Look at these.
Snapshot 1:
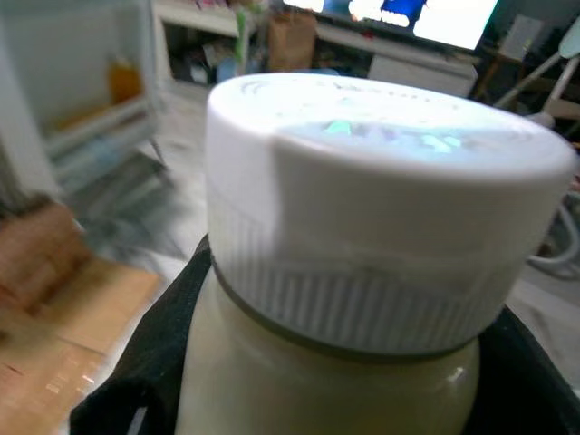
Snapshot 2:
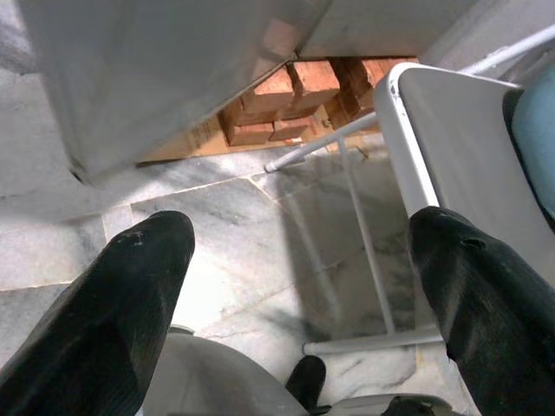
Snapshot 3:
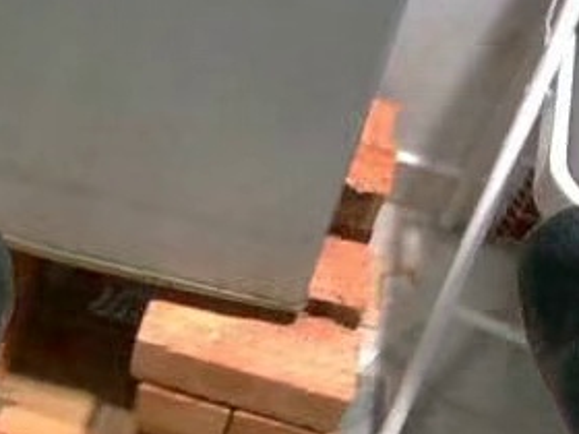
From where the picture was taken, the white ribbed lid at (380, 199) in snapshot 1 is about six centimetres away.
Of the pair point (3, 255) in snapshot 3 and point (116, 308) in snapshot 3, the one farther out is point (116, 308) in snapshot 3.
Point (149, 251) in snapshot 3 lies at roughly seventy-four centimetres from the camera.
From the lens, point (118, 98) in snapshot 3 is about sixty-three centimetres away.
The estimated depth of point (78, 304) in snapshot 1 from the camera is ninety centimetres.
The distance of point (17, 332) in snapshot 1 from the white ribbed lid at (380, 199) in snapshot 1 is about one hundred four centimetres.
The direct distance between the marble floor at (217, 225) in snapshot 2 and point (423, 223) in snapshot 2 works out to sixty-six centimetres.
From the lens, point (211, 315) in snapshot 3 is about seventy-seven centimetres away.
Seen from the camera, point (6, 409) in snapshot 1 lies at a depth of seventy-two centimetres.
